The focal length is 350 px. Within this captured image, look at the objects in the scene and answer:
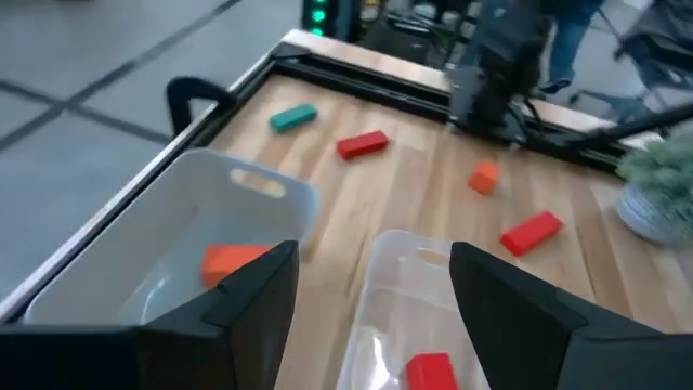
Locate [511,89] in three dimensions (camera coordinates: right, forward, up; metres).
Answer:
(0.252, 0.541, 0.169)

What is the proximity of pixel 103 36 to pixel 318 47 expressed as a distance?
7.172 feet

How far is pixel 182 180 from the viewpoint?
33.8 cm

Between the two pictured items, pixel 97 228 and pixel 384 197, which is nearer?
pixel 97 228

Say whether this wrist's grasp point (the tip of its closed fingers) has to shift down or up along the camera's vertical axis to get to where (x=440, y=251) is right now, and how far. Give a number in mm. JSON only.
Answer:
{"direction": "down", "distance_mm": 30}

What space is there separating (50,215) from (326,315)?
56.77 inches

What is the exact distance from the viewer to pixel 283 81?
0.591 meters

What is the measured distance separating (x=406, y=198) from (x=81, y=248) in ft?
1.155

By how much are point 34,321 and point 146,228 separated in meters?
0.104

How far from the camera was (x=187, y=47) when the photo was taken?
223.9 cm

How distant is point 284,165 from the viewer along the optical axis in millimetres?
457

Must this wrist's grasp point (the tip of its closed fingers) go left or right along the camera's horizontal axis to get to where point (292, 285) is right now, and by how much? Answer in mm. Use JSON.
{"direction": "left", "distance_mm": 25}

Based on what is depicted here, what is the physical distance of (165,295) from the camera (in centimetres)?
31.6

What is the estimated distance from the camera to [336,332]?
324mm

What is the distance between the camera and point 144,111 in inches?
69.11

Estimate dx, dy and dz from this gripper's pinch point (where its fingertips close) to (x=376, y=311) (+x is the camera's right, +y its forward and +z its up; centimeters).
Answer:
(1.7, 23.7, -9.3)

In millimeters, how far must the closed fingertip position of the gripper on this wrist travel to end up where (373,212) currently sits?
321

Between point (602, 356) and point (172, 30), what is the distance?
9.324 ft

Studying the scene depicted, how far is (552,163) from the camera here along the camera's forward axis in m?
0.571

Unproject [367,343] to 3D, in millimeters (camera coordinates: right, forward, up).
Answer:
(17, 323, -134)

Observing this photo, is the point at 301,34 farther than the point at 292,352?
Yes

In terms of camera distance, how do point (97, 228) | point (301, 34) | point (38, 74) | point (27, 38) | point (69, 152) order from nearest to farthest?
1. point (97, 228)
2. point (301, 34)
3. point (69, 152)
4. point (38, 74)
5. point (27, 38)

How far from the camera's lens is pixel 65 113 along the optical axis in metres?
1.653

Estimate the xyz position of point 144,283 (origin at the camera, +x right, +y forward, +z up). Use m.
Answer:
(-0.188, 0.320, -0.078)

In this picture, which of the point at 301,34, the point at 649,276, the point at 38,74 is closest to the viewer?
the point at 649,276

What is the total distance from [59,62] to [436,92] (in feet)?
7.338

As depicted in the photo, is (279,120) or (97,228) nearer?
(97,228)
